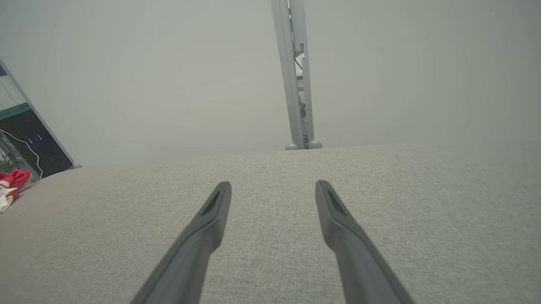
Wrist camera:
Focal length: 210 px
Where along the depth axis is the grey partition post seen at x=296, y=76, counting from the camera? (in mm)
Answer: 539mm
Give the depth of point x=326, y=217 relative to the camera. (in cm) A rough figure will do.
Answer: 9cm
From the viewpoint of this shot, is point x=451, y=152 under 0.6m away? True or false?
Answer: true
